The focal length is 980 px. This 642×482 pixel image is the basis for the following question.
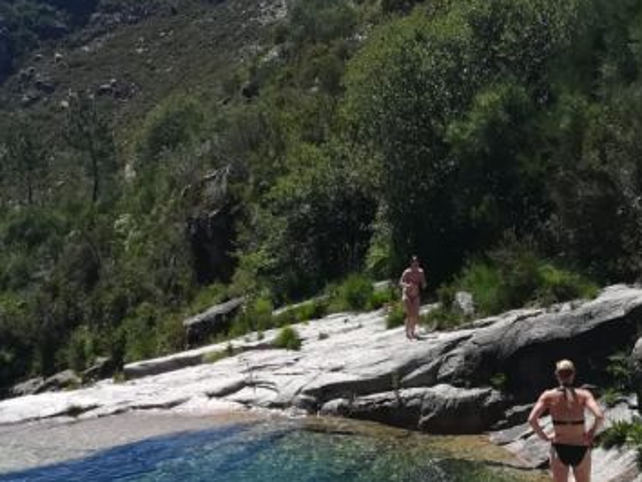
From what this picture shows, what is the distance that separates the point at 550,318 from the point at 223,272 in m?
21.3

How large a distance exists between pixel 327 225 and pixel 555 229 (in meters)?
10.8

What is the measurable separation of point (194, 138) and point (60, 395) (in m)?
25.1

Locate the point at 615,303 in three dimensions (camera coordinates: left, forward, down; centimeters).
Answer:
(-616, 2014, 131)

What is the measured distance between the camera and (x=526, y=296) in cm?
2433

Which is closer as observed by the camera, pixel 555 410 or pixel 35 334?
pixel 555 410

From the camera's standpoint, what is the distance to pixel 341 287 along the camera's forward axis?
31.6 metres

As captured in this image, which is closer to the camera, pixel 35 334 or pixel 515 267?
pixel 515 267

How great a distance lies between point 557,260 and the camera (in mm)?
25120

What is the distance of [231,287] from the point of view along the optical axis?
37494 mm

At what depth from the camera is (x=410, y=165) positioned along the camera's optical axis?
99.4 feet

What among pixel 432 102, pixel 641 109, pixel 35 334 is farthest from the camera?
pixel 35 334

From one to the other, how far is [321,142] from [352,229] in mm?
6067

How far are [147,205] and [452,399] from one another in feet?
108

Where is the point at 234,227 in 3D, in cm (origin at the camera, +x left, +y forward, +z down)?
(345, 4049, -53)

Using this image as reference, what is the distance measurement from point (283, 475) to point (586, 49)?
1641cm

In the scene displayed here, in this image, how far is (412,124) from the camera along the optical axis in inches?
1198

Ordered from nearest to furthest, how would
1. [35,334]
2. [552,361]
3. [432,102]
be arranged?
[552,361], [432,102], [35,334]

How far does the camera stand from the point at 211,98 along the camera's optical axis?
216ft

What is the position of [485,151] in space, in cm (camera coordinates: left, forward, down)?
(-481, 2858, -261)

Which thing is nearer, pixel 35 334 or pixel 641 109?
pixel 641 109

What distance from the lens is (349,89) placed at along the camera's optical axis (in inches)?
1355

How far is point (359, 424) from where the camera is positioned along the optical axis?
21501 mm
